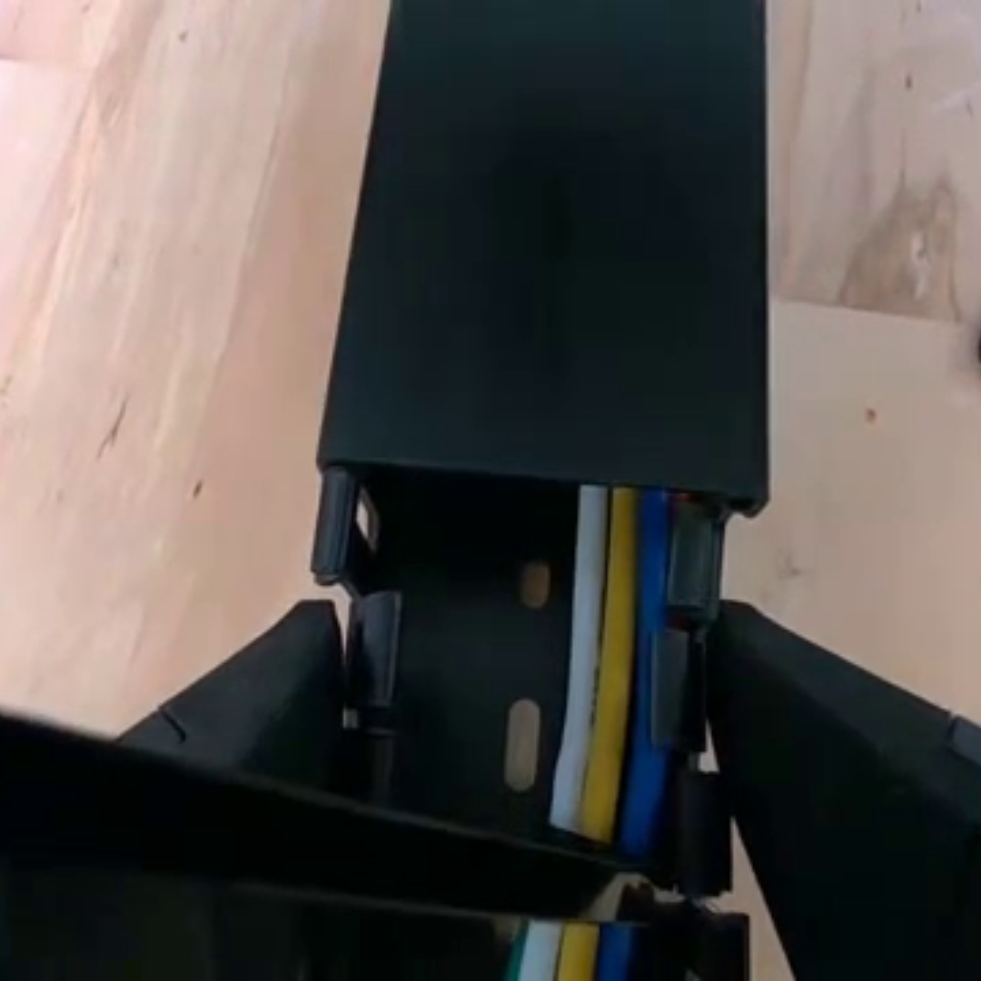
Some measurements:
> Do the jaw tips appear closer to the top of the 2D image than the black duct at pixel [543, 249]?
No.
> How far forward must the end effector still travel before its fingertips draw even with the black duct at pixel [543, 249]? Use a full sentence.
Looking down the gripper's axis, the fingertips are behind the black duct at pixel [543, 249] by 0.010 m.
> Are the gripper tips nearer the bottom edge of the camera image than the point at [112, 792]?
No.
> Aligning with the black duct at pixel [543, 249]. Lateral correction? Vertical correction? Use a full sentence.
Lining the jaws up with the black duct at pixel [543, 249] requires a translation of 0.000 m to the right and 0.048 m up.
